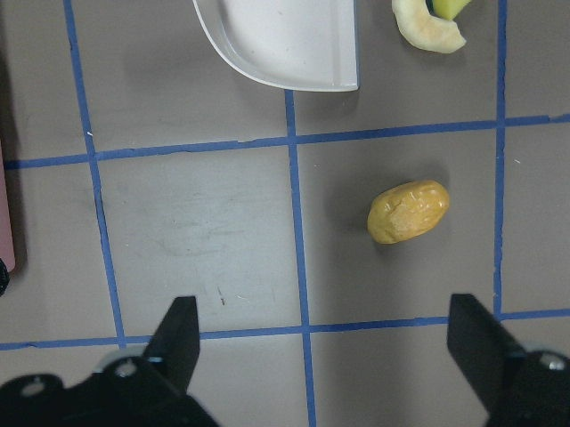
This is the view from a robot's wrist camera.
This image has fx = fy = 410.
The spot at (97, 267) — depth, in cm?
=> 50.7 centimetres
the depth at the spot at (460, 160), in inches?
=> 19.1 inches
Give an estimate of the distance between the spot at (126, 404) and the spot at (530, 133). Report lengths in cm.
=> 52.2 centimetres
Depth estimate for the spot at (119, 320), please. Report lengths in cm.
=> 51.1 centimetres
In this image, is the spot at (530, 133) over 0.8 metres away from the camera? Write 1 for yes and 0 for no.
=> 0
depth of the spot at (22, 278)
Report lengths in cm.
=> 51.1 centimetres
